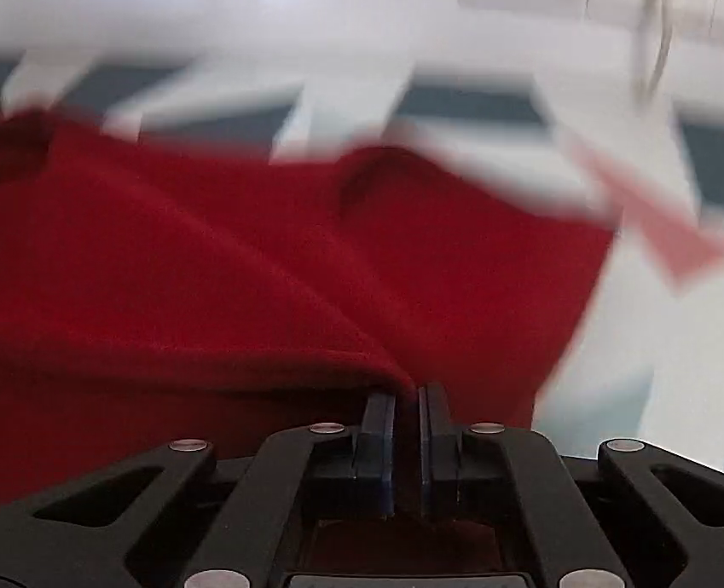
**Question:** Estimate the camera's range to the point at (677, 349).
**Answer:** about 25.1 cm

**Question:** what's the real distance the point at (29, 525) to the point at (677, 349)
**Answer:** about 25.5 cm

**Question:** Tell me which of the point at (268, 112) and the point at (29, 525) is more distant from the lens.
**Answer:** the point at (268, 112)

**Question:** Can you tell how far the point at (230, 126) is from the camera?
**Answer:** about 38.8 cm

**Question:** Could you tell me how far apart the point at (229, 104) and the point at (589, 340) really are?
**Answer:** about 27.9 cm

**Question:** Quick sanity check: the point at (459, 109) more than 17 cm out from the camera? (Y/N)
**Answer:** Y

